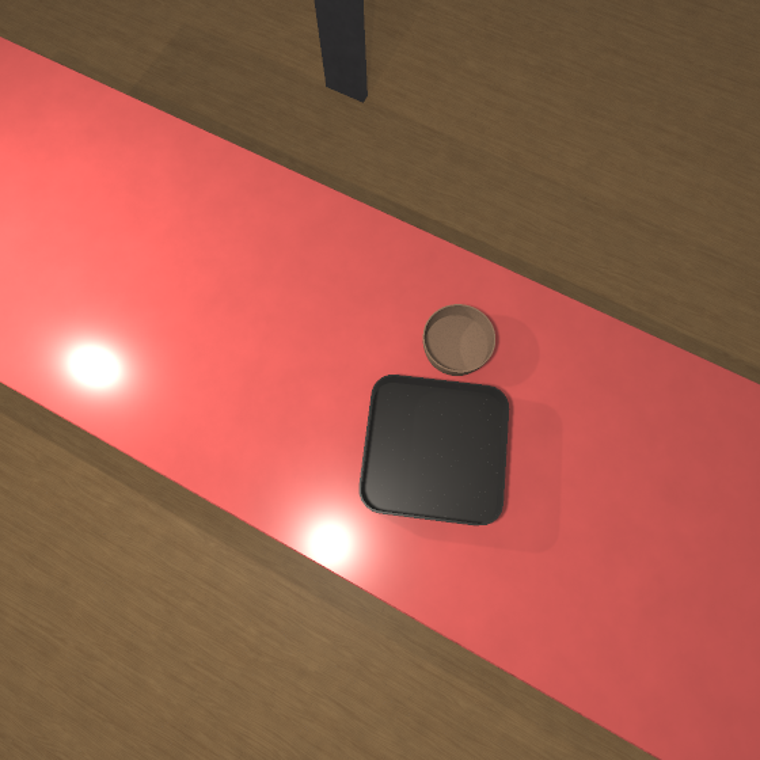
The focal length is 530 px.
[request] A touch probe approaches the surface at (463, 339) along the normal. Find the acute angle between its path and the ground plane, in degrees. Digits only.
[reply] 90
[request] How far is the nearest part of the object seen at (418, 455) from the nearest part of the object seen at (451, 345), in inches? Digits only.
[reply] 0.6
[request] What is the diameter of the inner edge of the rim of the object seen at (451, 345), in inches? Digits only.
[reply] 4.0
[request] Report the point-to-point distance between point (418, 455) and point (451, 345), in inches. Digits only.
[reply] 6.9
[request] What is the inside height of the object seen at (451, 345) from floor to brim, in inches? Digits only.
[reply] 1.2
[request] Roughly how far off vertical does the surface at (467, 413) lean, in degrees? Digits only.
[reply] 90
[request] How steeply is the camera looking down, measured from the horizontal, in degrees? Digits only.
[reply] 74
